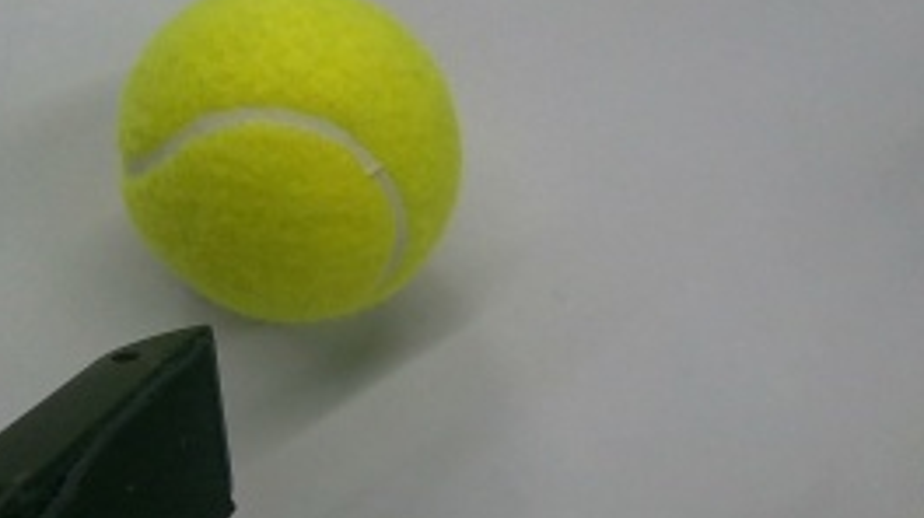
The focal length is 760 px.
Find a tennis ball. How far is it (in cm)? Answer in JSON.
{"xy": [285, 110], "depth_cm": 12.3}
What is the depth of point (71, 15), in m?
0.192
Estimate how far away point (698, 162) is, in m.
0.230
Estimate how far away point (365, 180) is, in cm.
12.9
